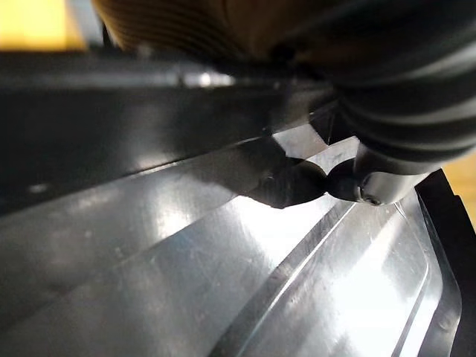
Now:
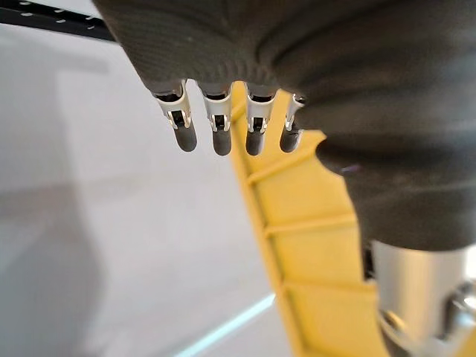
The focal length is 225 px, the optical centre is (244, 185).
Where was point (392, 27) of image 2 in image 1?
on the gripper
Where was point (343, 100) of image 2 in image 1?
on the gripper
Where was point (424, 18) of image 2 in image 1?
on the gripper
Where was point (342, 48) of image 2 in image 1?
on the gripper
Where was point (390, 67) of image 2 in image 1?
on the gripper
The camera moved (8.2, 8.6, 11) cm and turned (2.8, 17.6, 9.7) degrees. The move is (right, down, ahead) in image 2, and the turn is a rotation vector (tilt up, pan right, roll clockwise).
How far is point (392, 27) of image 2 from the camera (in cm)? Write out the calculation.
Match in image 1: it moves with the camera, so can't triangulate
Estimated depth ≈ 3.9 cm
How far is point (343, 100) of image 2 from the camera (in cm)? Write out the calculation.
Match in image 1: it moves with the camera, so can't triangulate
Estimated depth ≈ 5.1 cm
